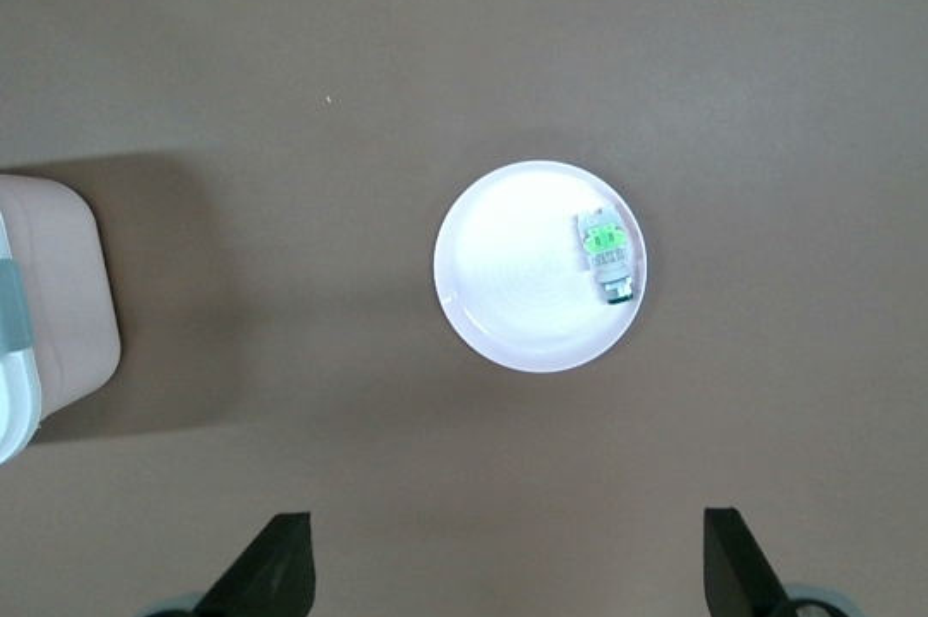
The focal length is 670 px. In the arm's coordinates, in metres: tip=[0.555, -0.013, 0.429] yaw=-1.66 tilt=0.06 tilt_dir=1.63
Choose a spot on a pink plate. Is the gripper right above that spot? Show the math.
Pink plate: pixel (515, 295)
Going straight down, the gripper lands at: (564, 287)
Offset right in the image: about -0.043 m
Offset up in the image: about -0.007 m
Image right, in the arm's axes = (cos(yaw), sin(yaw)) = (cos(-1.66), sin(-1.66)) = (-0.089, -0.996)
Image up, in the arm's axes = (-sin(yaw), cos(yaw)) = (0.996, -0.089)
Move = offset right * image right + offset up * image up = -0.043 * (-0.089, -0.996) + (-0.007) * (0.996, -0.089) = (-0.003, 0.043) m
Goal = tip + move = (0.555, -0.013) + (-0.003, 0.043) = (0.552, 0.030) m
Distance to move = sqrt((-0.003)^2 + 0.043^2) = 0.043 m
Lined up (within 0.02 m)? 0.043 >= 0.02, so no
